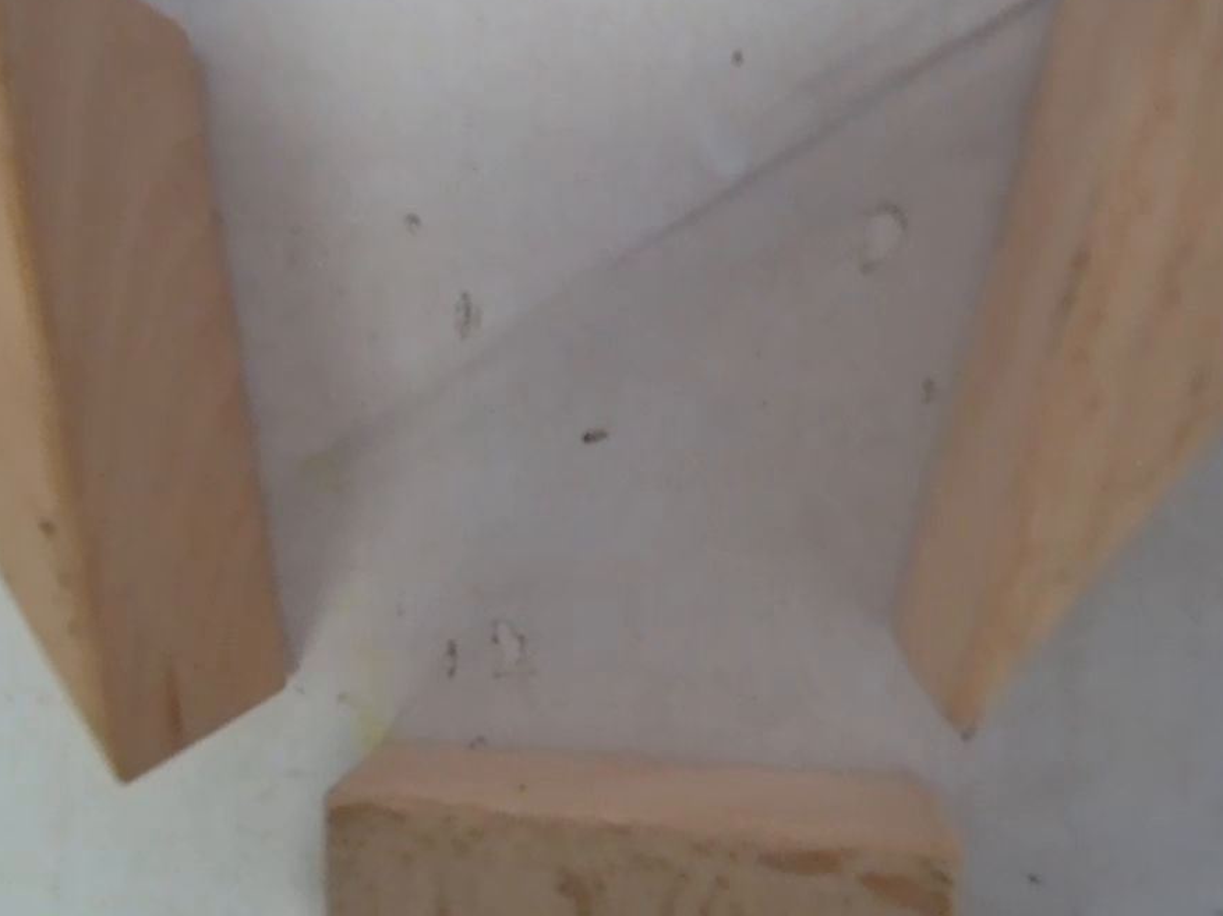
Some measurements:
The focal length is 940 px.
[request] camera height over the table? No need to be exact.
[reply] The camera is at 0.10m.
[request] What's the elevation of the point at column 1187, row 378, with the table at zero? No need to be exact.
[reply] It's 0.03m up.
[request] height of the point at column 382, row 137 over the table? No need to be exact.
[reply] Its height is 0.00m.
